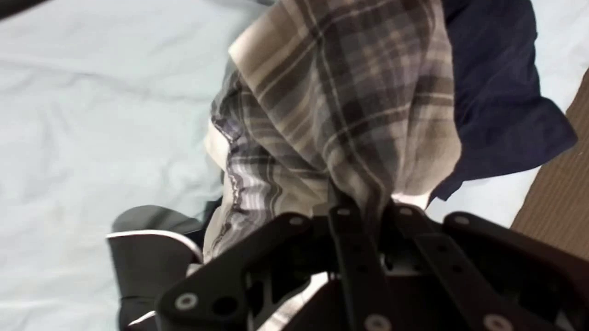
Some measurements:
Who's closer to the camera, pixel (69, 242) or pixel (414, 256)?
pixel (414, 256)

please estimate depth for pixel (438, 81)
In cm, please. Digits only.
14.1

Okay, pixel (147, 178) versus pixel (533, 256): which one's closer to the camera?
pixel (533, 256)

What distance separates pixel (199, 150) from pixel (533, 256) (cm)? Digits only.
32.5

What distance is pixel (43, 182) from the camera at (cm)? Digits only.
36.6

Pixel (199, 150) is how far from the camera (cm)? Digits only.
37.0

